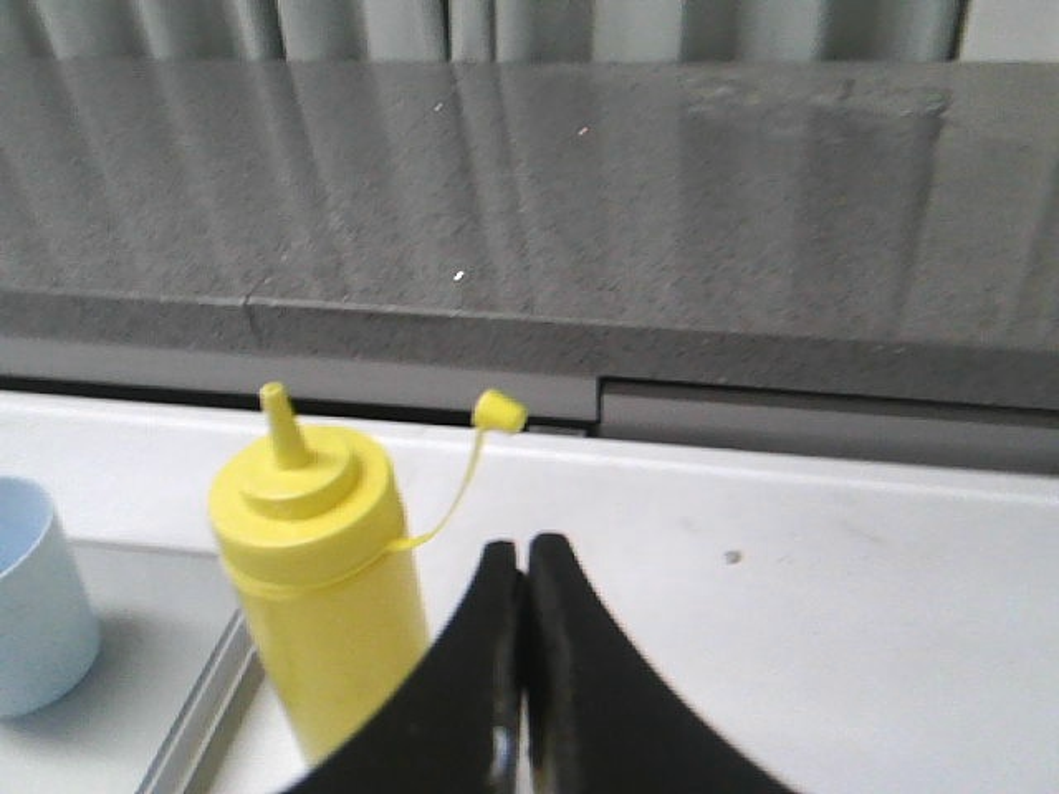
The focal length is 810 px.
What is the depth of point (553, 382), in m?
0.533
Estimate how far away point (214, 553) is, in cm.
41.1
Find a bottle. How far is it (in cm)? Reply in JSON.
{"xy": [323, 586], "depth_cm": 25.7}
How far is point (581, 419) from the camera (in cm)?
54.7
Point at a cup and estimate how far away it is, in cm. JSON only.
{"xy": [33, 597], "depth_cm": 31.1}
